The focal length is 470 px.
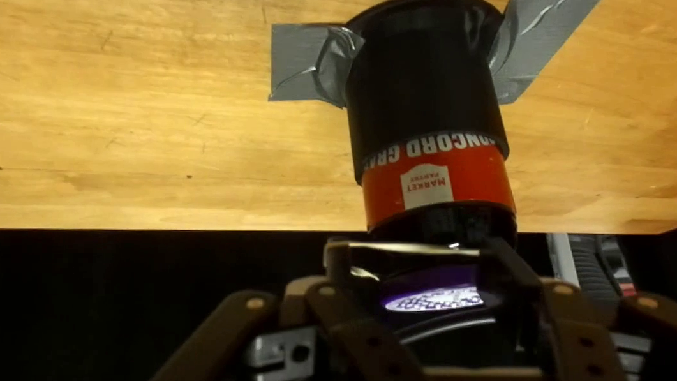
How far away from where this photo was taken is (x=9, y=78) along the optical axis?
0.807ft

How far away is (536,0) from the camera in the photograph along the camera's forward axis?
230 millimetres

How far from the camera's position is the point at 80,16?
8.35 inches

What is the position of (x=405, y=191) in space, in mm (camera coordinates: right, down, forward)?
(29, 0, 206)

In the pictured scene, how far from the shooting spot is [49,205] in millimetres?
404

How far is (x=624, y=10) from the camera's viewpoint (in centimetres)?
24.5

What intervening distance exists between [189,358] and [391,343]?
42 mm

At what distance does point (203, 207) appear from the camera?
443mm

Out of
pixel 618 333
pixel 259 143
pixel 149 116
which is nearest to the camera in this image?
pixel 618 333

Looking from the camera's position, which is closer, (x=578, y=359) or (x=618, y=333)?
(x=578, y=359)

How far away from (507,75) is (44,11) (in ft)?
0.81

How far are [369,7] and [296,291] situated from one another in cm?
15.3

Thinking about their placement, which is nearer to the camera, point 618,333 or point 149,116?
point 618,333

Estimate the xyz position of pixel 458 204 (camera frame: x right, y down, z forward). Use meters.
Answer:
(0.051, 0.006, 0.201)

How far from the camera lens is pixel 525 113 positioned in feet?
1.11

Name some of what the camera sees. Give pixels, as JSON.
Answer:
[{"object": "rubber band", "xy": [404, 246]}]

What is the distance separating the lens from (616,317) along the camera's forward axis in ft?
0.39

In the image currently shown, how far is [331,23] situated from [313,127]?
104 mm
